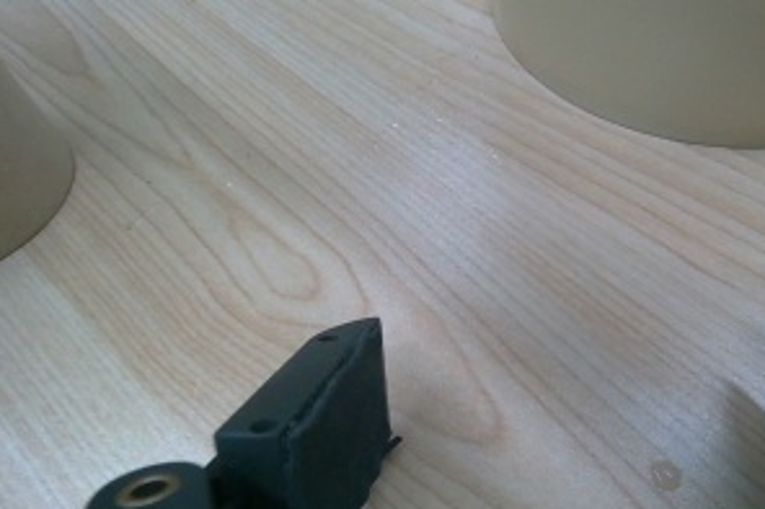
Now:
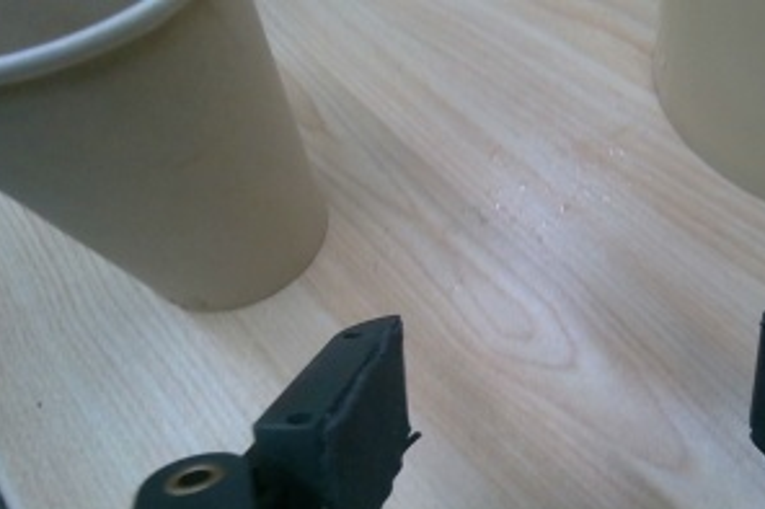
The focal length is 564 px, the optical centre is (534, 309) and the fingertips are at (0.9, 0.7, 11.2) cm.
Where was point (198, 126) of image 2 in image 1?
out of view
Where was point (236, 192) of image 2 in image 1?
out of view
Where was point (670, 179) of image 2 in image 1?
[501, 105]
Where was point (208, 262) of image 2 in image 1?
out of view
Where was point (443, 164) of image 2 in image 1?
[230, 105]
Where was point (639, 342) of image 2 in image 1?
[451, 292]
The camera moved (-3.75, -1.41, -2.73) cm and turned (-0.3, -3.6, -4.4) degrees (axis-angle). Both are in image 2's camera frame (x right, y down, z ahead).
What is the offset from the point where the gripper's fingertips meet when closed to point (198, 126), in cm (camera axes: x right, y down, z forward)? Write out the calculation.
Same point in image 1: out of view, so can't triangulate
Estimated depth ≈ 10.8 cm
Right of the camera = (x − centre x) × depth / focal length = (198 − 534) × 10.8 / 564 = -6.4 cm
Down from the camera = (y − centre y) × depth / focal length = (126 − 309) × 10.8 / 564 = -3.5 cm
From the fingertips = (right, down, depth) − fingertips = (-6.4, -3.5, 10.8) − (0.9, 0.7, 11.2) = (-7.3, -4.2, -0.4) cm
Between the fingers? no
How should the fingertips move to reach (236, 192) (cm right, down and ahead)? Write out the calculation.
Same point in image 1: out of view, so can't triangulate
Estimated depth ≈ 12.5 cm
Right of the camera = (x − centre x) × depth / focal length = (236 − 534) × 12.5 / 564 = -6.6 cm
Down from the camera = (y − centre y) × depth / focal length = (192 − 309) × 12.5 / 564 = -2.6 cm
From the fingertips = (right, down, depth) − fingertips = (-6.6, -2.6, 12.5) − (0.9, 0.7, 11.2) = (-7.5, -3.3, 1.3) cm
Between the fingers? no
